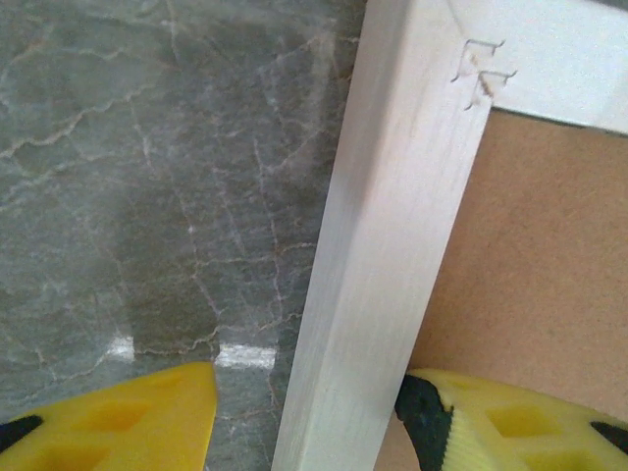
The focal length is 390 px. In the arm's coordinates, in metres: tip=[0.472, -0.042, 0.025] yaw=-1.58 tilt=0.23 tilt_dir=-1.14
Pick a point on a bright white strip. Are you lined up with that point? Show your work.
Bright white strip: pixel (236, 357)
Going straight down, the gripper lands at: (314, 379)
Gap right in the image ≈ -0.018 m
Gap up in the image ≈ -0.001 m
Image right, in the arm's axes = (cos(yaw), sin(yaw)) = (cos(-1.58), sin(-1.58)) = (-0.009, -1.000)
Image up, in the arm's axes = (-sin(yaw), cos(yaw)) = (1.000, -0.009)
Move = gap right · image right + gap up · image up = -0.018 · (-0.009, -1.000) + (-0.001) · (1.000, -0.009) = (-0.001, 0.018) m
Target = tip + move = (0.472, -0.042) + (-0.001, 0.018) = (0.471, -0.024) m
Length of the move = √((-0.001)² + 0.018²) = 0.018 m
Lined up (within 0.02 m)? 0.018 < 0.02, so yes
